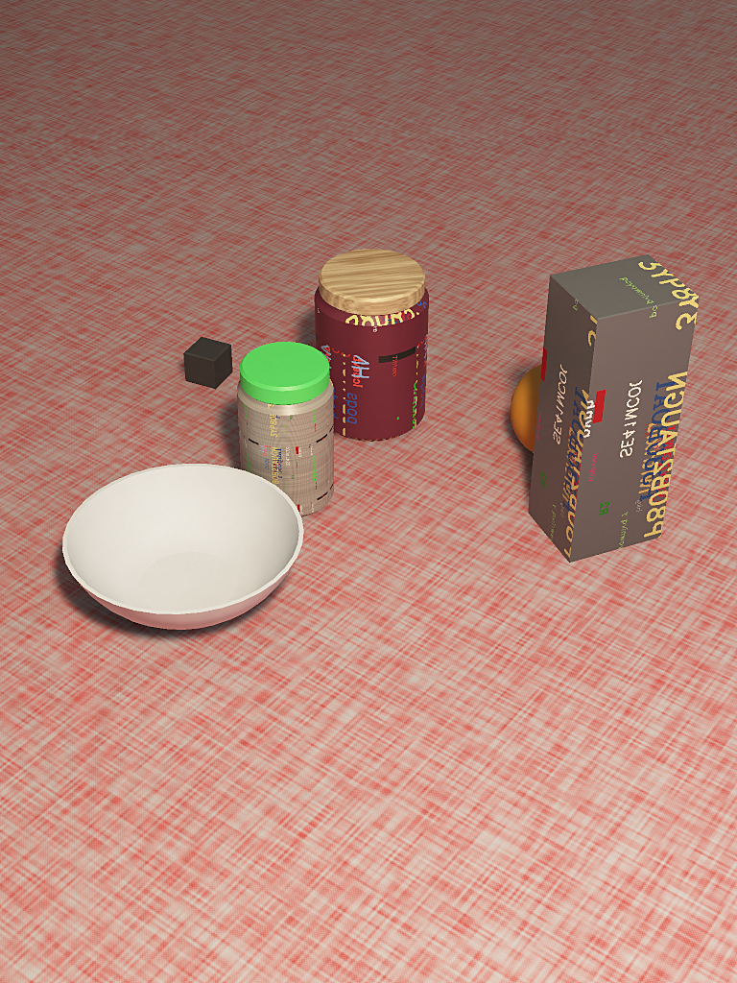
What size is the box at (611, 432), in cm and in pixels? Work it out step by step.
Actual size ~ 20.8 cm
Edges: (600, 553), (627, 258)
Size in the image = sqrt((627 - 600)**2 + (553 - 258)**2) = 296 px
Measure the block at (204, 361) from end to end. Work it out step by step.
Actual size ~ 4.1 cm
Edges: (184, 356), (231, 368)
Size in the image = sqrt((231 - 184)**2 + (368 - 356)**2) = 49 px
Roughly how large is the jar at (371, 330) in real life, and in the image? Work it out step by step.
Actual size ~ 14.6 cm
Edges: (371, 249), (371, 441)
Size in the image = 441 - 249 = 192 px
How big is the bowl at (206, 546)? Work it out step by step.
Actual size ~ 15.7 cm
Edges: (62, 546), (300, 546)
Size in the image = 300 - 62 = 238 px
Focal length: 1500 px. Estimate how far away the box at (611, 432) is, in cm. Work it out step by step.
Depth = focal length * actual size / size in the image = 1500 * 20.8 / 296 = 105.4 cm
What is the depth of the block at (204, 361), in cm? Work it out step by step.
Depth = focal length * actual size / size in the image = 1500 * 4.1 / 49 = 125.5 cm
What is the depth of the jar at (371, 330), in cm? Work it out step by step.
Depth = focal length * actual size / size in the image = 1500 * 14.6 / 192 = 114.1 cm
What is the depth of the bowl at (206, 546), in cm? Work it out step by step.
Depth = focal length * actual size / size in the image = 1500 * 15.7 / 238 = 98.9 cm
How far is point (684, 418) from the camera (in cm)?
119.6
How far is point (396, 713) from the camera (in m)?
0.934
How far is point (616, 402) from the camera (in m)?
0.980
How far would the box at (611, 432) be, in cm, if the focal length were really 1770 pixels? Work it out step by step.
Depth = focal length * actual size / size in the image = 1770 * 20.8 / 296 = 124.4 cm
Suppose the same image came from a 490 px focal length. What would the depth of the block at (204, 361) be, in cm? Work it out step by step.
Depth = focal length * actual size / size in the image = 490 * 4.1 / 49 = 41.0 cm
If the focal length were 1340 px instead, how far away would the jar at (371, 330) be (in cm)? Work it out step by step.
Depth = focal length * actual size / size in the image = 1340 * 14.6 / 192 = 101.9 cm
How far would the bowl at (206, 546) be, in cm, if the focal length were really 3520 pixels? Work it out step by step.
Depth = focal length * actual size / size in the image = 3520 * 15.7 / 238 = 232.2 cm
